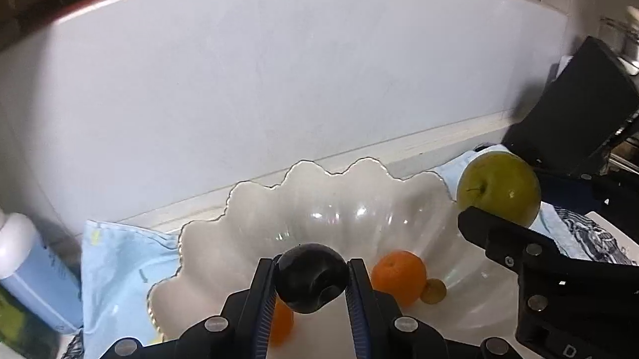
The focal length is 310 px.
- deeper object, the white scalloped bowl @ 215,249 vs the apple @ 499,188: The white scalloped bowl
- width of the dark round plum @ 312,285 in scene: 1.1in
